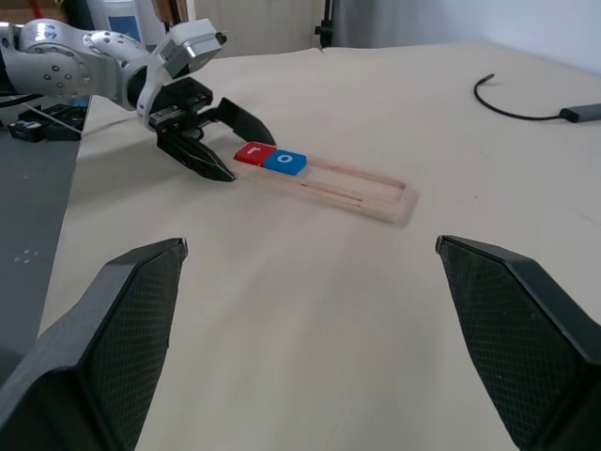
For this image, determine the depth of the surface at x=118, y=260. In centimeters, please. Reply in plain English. The camera is 7.7 centimetres from the surface at x=118, y=260.
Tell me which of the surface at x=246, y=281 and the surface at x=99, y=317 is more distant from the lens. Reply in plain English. That would be the surface at x=246, y=281.
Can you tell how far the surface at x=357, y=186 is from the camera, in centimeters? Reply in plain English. Its depth is about 34.0 centimetres.
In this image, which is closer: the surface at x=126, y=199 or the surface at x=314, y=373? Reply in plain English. The nearer one is the surface at x=314, y=373.
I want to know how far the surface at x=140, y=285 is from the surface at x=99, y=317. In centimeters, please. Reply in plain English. ~1.1 centimetres
